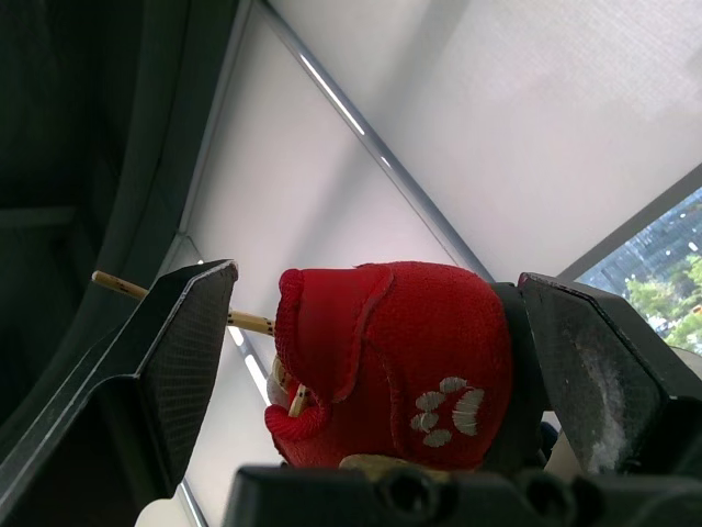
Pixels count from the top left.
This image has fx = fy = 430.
[INFO] point [480, 298] depth (from camera): 12 centimetres
[INFO] point [140, 490] depth (from camera): 7 centimetres
[INFO] point [565, 290] depth (from camera): 8 centimetres
[INFO] point [105, 369] depth (from camera): 6 centimetres
[INFO] point [346, 122] depth (from camera): 105 centimetres
[INFO] point [636, 80] depth (from camera): 75 centimetres
[INFO] point [416, 407] depth estimate: 11 centimetres
